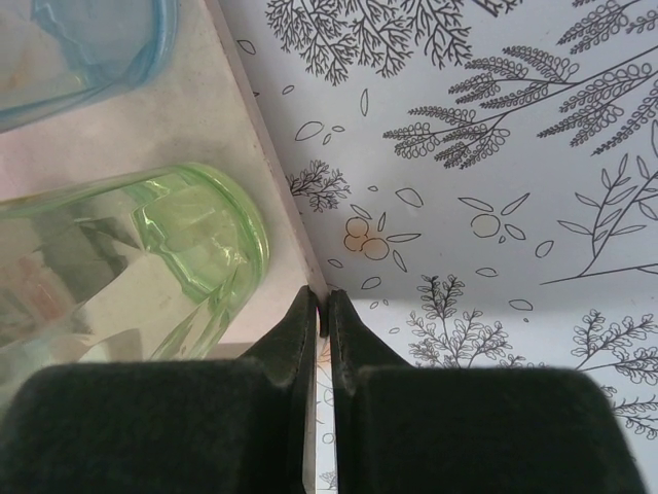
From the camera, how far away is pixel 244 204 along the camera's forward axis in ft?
0.483

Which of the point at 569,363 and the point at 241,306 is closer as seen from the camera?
the point at 569,363

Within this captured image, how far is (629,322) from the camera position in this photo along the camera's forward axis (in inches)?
4.61

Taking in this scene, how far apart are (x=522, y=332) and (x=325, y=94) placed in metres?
0.099

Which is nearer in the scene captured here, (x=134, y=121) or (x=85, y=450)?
(x=85, y=450)

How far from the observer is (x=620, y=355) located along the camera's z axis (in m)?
0.123

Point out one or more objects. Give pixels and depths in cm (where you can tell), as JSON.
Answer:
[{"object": "green glass", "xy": [134, 257]}, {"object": "tray", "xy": [236, 134], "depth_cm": 14.0}]

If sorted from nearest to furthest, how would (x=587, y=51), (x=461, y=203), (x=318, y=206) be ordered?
(x=587, y=51) → (x=461, y=203) → (x=318, y=206)

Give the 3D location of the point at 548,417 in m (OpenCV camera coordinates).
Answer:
(0.017, 0.014, 0.032)

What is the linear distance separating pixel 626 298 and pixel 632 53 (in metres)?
0.066

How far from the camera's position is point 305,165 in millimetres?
136

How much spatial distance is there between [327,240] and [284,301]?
3.7 cm

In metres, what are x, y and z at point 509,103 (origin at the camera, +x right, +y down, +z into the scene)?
(0.046, -0.037, 0.105)

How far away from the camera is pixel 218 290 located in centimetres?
15.9

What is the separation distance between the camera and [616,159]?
10.1 centimetres

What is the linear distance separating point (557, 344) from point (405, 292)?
5.1 centimetres

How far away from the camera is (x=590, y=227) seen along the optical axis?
0.361ft

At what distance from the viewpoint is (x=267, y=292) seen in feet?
0.552
